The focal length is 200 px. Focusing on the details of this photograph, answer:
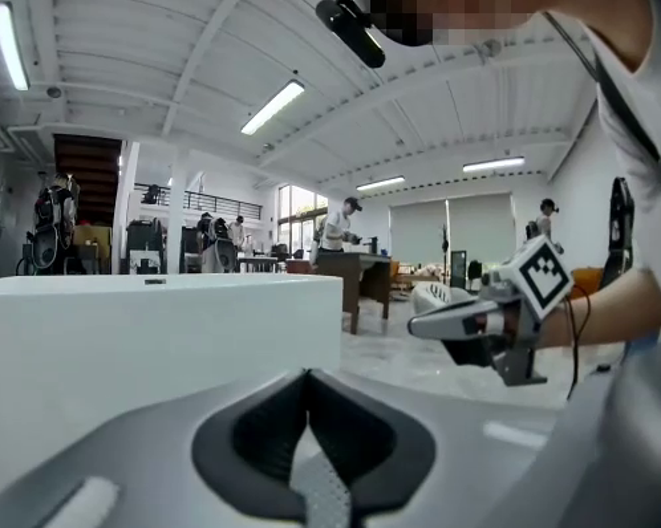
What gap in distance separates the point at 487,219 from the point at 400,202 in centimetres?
224.4

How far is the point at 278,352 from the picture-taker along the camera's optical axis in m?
0.612

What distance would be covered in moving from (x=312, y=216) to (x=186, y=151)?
3375mm

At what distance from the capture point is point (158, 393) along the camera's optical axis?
31.6cm

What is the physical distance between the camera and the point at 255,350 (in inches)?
21.30

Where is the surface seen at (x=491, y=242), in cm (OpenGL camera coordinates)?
(397.9, 55.7, -435.1)

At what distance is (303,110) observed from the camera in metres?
2.536

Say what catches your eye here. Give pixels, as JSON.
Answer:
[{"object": "perforated mat", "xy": [325, 516]}]

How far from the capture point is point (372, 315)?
8.457ft

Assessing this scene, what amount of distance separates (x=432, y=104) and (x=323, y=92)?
154.3cm

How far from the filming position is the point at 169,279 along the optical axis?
2.776ft

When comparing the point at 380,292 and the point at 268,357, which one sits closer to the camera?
the point at 268,357

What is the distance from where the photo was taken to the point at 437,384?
3.087 ft

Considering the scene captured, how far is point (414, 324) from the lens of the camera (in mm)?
260

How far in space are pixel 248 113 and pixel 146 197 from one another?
7.017 metres

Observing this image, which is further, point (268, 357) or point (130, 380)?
point (268, 357)

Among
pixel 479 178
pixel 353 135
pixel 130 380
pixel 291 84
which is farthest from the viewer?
pixel 479 178

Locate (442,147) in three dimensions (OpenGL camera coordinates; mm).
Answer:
(2186, 2214, -3385)
